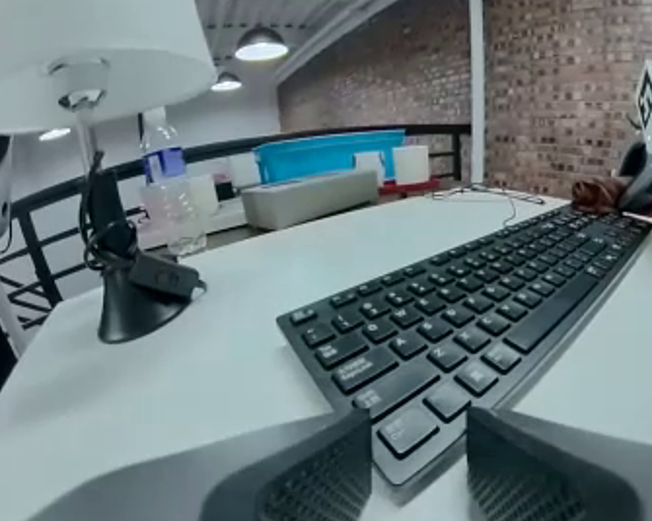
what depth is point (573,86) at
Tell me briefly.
The camera sees point (573,86) at a depth of 126 centimetres.
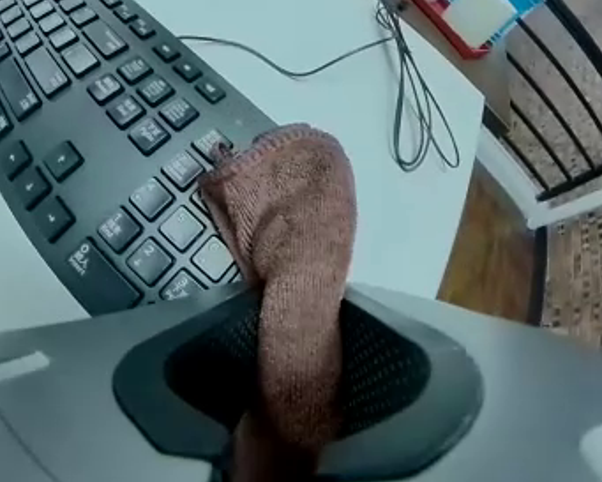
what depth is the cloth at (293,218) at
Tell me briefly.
The camera sees the cloth at (293,218) at a depth of 10 centimetres.
